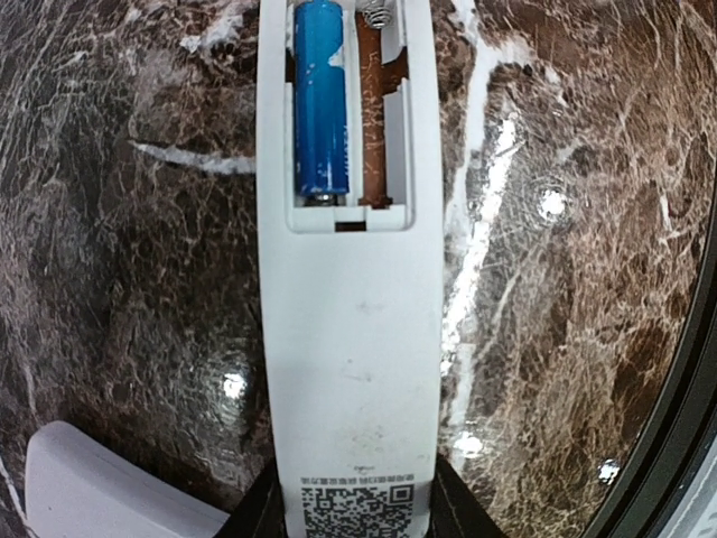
depth reading for pixel (607, 438):
0.100 m
depth reading for pixel (30, 113):
0.084 m
depth reading for pixel (187, 107):
0.086 m
depth reading for pixel (603, 499):
0.103 m
depth reading for pixel (425, 368):
0.073 m
depth reading for pixel (90, 74):
0.084 m
